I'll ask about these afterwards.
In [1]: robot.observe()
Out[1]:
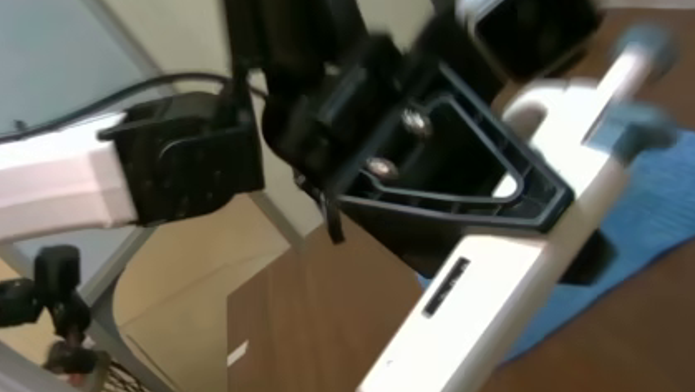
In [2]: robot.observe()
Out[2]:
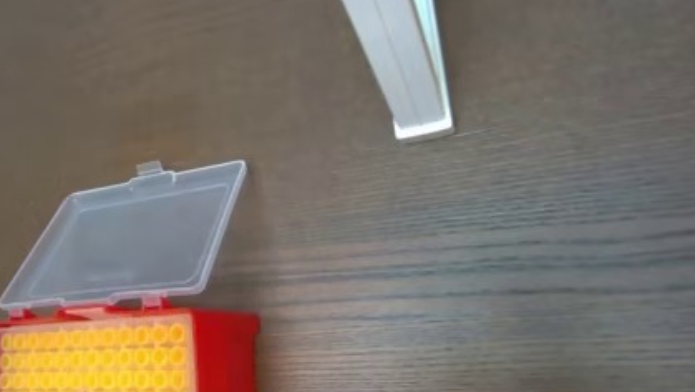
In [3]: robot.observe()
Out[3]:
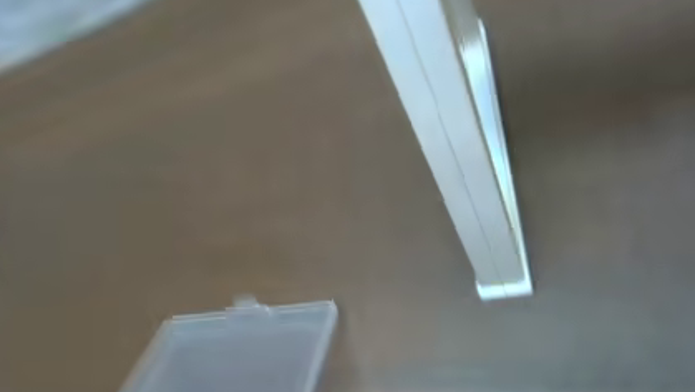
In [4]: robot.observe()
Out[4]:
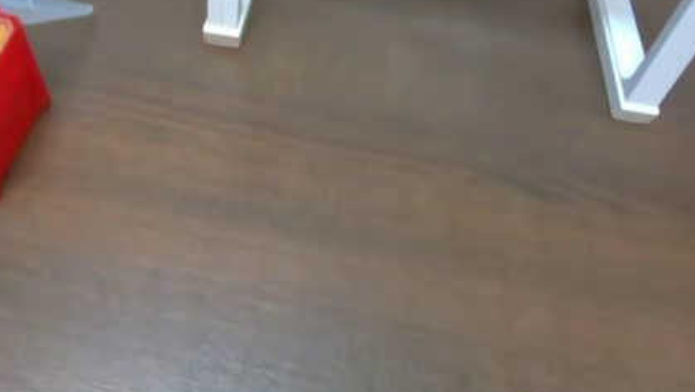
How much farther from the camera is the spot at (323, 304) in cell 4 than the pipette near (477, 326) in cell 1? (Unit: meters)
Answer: 0.104
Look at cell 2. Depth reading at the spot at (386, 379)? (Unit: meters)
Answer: 0.242
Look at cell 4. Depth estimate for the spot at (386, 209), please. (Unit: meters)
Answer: 0.324
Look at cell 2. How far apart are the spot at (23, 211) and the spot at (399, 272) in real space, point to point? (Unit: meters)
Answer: 0.251
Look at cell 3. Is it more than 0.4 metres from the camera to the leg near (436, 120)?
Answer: no
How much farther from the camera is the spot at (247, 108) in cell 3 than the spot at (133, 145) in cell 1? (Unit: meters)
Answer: 0.128
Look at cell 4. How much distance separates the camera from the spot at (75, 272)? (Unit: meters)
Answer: 0.265
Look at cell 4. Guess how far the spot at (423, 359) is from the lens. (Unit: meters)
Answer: 0.279
